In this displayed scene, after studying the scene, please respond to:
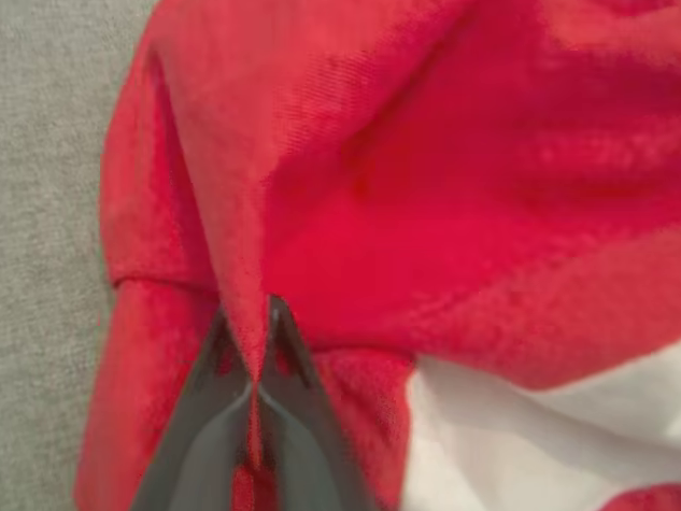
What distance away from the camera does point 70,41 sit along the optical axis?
13.3 cm

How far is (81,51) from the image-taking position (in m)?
0.133

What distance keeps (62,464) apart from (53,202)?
57 mm

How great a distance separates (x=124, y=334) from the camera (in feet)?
0.311

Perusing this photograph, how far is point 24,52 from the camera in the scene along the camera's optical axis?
0.414 feet

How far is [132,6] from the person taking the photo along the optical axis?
0.148 m

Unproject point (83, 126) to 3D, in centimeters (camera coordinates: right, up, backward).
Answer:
(-6.3, 3.3, -12.2)

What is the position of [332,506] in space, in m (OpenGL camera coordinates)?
(-0.001, -0.031, -0.065)

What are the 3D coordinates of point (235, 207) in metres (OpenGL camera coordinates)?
(-0.018, 0.009, -0.091)

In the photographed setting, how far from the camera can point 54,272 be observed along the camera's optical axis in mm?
103

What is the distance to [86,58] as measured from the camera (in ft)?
0.435

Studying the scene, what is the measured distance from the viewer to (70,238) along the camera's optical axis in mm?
108

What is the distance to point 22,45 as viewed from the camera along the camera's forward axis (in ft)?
0.416
